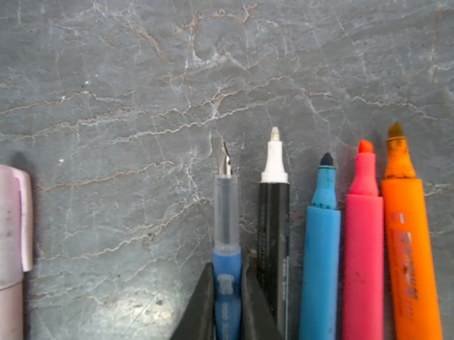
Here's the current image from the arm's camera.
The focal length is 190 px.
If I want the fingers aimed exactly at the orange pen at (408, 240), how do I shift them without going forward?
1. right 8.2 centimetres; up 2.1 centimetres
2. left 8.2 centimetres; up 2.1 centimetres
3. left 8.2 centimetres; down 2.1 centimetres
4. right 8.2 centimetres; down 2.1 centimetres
1
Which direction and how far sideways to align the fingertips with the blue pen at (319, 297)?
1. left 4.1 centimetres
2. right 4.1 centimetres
2
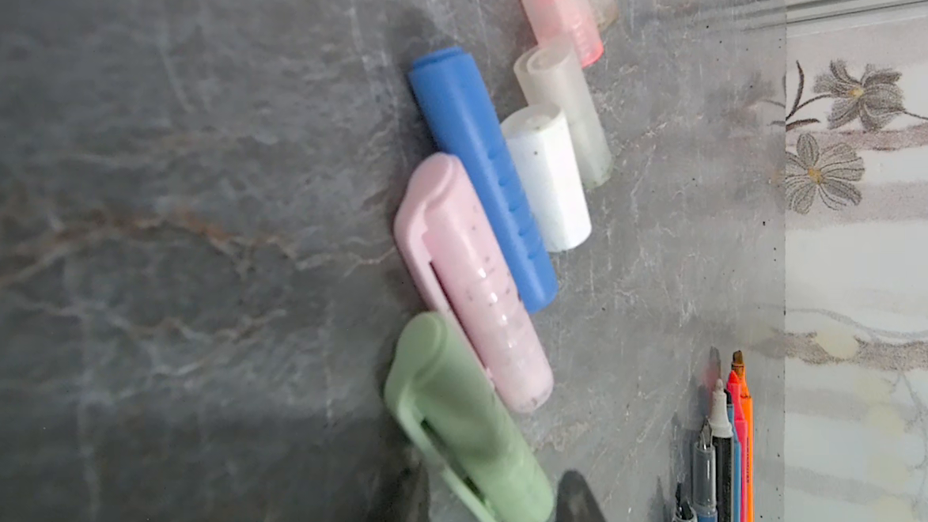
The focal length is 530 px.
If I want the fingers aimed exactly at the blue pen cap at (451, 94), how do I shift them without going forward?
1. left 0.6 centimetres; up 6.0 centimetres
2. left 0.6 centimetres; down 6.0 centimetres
1
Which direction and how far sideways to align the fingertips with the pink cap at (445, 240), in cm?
left 0.7 centimetres
